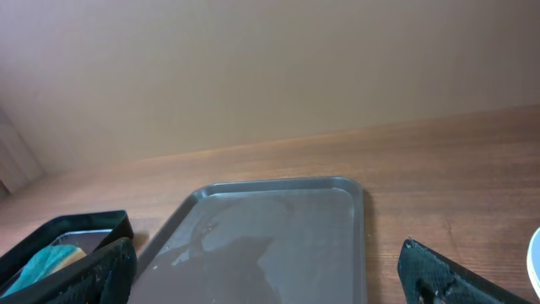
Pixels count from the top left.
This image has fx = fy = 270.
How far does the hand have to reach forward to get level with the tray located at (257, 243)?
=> 207 mm from the fingertips.
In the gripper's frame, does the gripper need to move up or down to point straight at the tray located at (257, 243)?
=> The gripper should go down.
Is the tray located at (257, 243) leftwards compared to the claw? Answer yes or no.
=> yes
